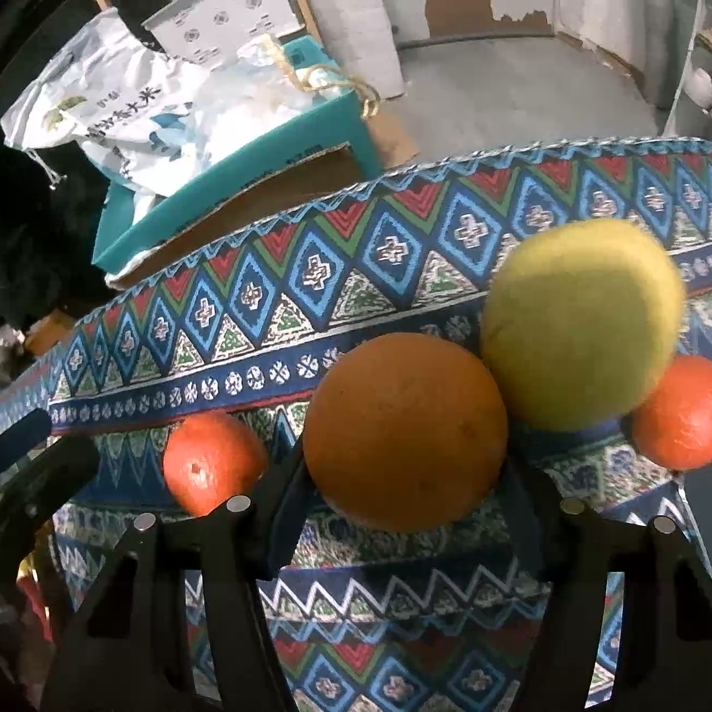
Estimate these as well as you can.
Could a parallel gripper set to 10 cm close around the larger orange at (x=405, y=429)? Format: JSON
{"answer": true}
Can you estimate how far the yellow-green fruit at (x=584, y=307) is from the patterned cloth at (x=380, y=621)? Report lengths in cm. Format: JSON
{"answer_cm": 14.9}
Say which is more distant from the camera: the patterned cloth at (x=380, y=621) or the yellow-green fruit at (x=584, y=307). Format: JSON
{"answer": "patterned cloth"}
